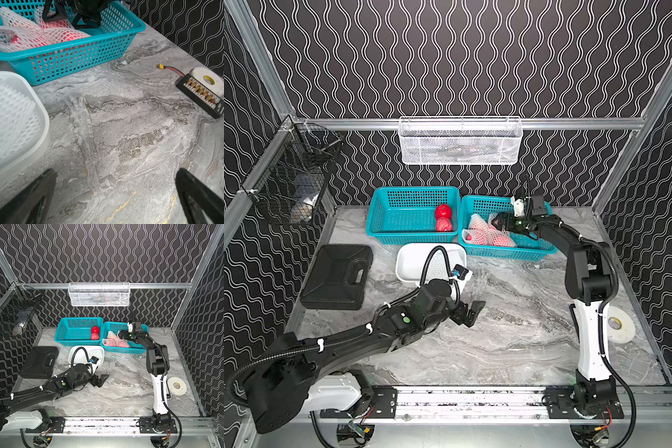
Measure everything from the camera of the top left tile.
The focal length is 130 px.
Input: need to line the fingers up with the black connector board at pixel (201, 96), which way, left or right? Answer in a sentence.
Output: For alignment with the black connector board at pixel (201, 96), the direction of travel is right.
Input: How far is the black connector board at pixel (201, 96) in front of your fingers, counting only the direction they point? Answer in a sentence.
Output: Projected onto the approach axis, the distance from the fingertips to the black connector board at pixel (201, 96) comes to 11.1 in.
